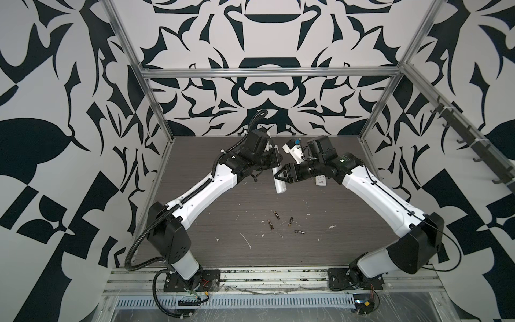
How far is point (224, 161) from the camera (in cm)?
55.7
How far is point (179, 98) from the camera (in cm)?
107.8
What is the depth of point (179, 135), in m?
1.273
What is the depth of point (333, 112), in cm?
116.3
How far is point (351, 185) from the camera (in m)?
0.532
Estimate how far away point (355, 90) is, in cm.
105.1
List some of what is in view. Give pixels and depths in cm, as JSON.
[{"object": "aluminium frame crossbar", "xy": [299, 72], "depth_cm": 93.5}]
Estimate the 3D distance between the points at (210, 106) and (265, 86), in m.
0.322
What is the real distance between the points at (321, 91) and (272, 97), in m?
0.253
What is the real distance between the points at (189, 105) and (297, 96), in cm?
58.2
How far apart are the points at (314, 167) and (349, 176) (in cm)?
13.3
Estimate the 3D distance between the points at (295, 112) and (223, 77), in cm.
43.5
